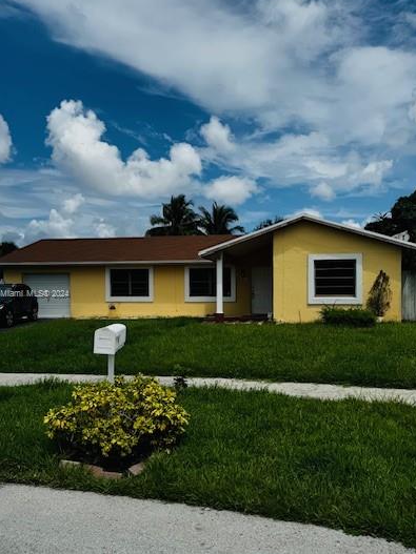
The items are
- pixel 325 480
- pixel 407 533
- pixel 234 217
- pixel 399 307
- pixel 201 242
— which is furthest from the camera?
pixel 234 217

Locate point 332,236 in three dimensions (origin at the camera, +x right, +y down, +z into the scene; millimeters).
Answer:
(3812, -1255, 16460)

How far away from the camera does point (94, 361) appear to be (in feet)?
34.0

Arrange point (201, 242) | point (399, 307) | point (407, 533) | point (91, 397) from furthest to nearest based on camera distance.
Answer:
point (201, 242)
point (399, 307)
point (91, 397)
point (407, 533)

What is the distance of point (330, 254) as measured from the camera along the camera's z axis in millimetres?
16393

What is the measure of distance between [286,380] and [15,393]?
434 cm

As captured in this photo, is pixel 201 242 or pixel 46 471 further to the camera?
pixel 201 242

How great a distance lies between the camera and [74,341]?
12682 millimetres

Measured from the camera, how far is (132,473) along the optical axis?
4517 mm

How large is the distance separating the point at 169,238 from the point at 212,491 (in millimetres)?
21171

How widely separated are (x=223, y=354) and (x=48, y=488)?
6.40 m

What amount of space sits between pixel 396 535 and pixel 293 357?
22.0 ft

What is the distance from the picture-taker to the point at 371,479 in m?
4.24

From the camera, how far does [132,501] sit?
13.3 feet

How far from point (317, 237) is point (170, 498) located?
13.3 m

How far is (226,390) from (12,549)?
4724 mm

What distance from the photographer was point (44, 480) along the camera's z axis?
4.47 m

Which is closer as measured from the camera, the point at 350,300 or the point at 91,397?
the point at 91,397

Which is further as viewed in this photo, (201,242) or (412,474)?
(201,242)

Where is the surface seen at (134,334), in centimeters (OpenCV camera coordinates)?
(-184, 145, 1324)

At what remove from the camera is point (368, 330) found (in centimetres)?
1321

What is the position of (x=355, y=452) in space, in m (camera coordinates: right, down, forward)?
(1.36, 1.62, 4.87)

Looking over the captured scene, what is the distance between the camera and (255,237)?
1674 cm
